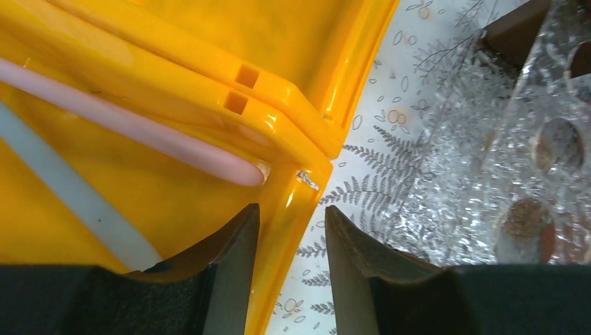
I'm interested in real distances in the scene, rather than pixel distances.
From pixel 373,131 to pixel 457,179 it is 7.3 centimetres.
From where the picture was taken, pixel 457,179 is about 21.5 centimetres away.
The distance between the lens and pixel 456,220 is 21.4 centimetres.
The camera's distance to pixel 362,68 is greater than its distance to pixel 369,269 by 8.7 centimetres.
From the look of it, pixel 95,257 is 16.0 centimetres from the camera.
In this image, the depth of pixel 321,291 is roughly 19.2 centimetres.
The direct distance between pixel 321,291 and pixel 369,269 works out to 13.3 centimetres.
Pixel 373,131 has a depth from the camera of 20.1 centimetres.
